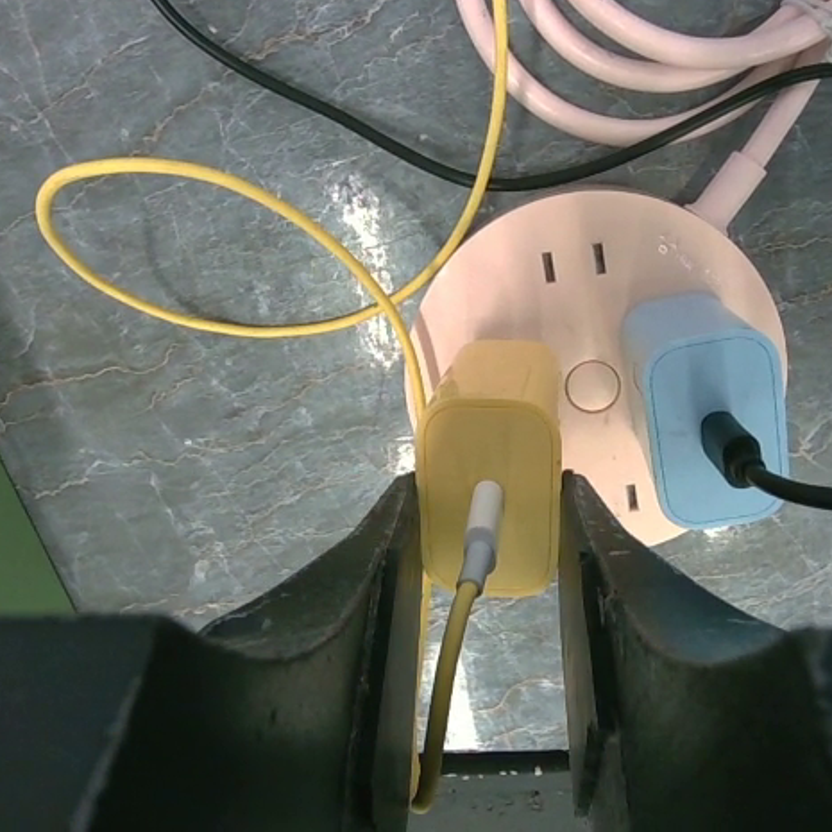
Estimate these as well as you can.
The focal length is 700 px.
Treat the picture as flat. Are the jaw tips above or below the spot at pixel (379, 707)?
Above
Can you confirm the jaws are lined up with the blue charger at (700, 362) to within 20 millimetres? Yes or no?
No
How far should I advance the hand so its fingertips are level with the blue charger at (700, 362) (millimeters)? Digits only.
13
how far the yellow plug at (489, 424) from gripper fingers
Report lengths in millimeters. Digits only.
26
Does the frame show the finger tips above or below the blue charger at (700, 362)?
Below
